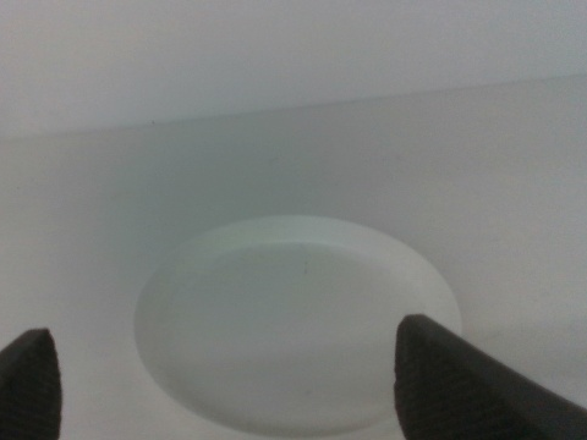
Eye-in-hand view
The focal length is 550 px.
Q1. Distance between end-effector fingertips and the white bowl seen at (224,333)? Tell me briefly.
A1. Close to 8.7 in.

